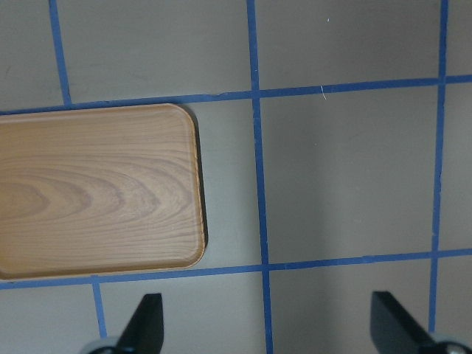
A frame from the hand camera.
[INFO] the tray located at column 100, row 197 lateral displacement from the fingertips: 20 cm left.
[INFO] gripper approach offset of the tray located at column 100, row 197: 30 cm.
